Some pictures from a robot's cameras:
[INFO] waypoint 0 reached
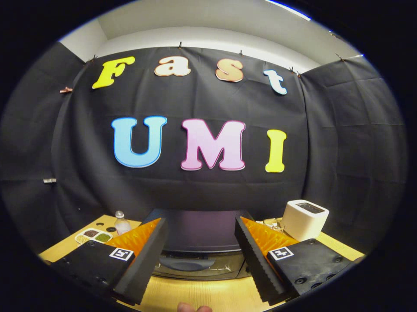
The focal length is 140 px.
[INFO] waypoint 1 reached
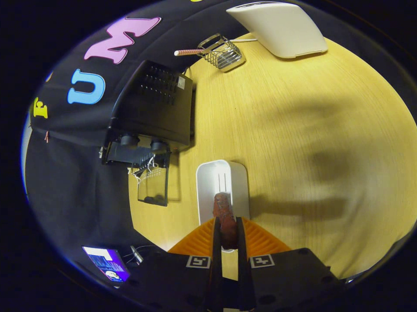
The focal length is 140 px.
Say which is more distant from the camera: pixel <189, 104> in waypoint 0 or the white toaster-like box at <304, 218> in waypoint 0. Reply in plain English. My answer is pixel <189, 104> in waypoint 0.
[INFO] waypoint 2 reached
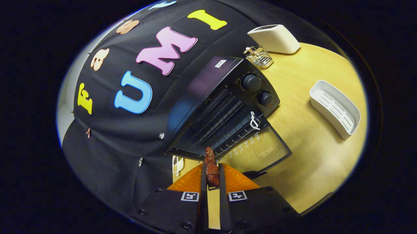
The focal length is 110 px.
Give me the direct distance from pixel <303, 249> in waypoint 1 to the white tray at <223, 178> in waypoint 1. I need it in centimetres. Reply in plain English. Somewhere around 19.1cm.
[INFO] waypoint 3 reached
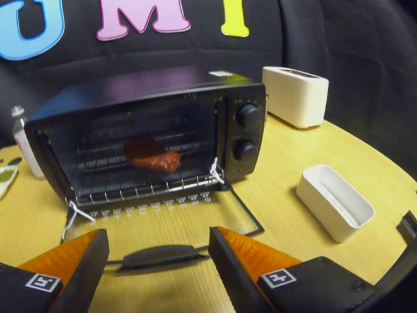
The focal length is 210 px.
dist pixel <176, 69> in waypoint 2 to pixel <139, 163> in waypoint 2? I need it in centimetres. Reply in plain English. I'd say 96.2cm.
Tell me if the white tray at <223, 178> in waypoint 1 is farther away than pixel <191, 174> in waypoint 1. no
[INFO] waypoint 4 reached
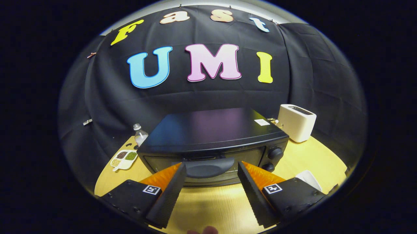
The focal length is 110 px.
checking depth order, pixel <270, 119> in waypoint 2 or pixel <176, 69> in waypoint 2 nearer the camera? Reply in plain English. Pixel <270, 119> in waypoint 2 is the nearer one.
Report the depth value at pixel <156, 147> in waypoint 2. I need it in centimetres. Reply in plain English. Its depth is about 83.7cm.
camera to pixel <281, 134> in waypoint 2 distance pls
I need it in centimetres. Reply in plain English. About 23.8cm from the camera.
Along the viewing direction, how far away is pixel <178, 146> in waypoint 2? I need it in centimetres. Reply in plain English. Roughly 29.5cm.
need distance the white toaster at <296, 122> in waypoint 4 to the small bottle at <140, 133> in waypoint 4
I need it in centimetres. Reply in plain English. Around 65.4cm.
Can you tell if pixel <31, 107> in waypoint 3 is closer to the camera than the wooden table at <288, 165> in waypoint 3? no
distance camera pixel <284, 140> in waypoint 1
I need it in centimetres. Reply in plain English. Roughly 18.4cm.
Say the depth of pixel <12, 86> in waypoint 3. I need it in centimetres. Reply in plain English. Roughly 41.9cm.
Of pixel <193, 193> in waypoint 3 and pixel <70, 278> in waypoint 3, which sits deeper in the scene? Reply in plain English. Pixel <193, 193> in waypoint 3, it's more distant.
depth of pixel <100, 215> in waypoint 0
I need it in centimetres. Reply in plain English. Its depth is about 58.4cm.
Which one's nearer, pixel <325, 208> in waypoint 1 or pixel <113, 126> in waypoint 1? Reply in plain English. It looks like pixel <325, 208> in waypoint 1 is nearer.
